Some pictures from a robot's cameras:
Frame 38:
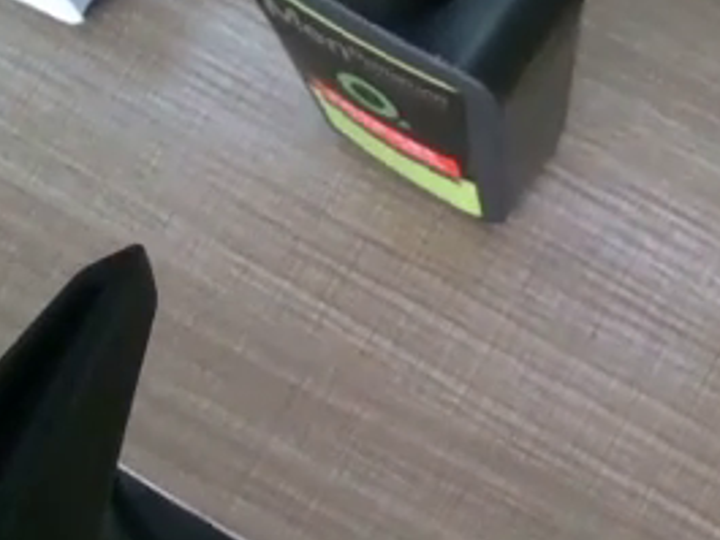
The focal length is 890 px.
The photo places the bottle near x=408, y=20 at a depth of 6.4 inches.
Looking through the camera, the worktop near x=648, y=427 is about 9.5 inches away.
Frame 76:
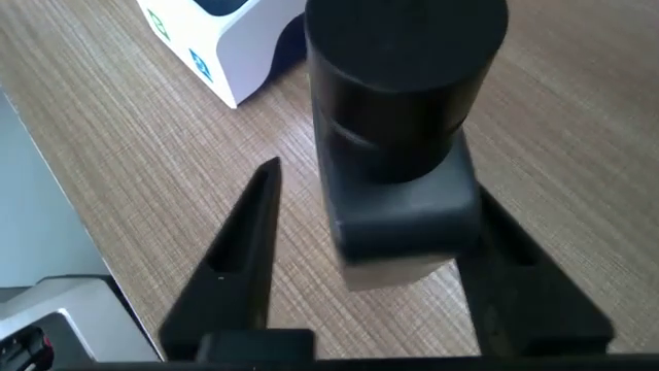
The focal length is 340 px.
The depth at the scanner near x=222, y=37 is 6.3 inches.
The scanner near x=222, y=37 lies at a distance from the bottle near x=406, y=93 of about 5.5 inches.
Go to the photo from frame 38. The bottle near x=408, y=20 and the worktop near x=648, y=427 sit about 5.4 inches from each other.
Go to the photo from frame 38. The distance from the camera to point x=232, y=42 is 11.1 inches.
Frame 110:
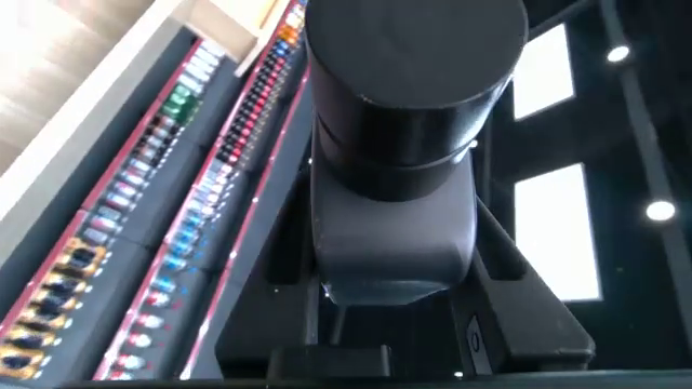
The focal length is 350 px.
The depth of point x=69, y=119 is 18.1 inches.
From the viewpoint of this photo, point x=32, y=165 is 16.6 inches away.
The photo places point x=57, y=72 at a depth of 23.9 inches.
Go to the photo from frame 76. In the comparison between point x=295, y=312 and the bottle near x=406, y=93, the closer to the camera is the bottle near x=406, y=93.
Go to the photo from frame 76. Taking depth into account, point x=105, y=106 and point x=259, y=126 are 4.1 inches apart.
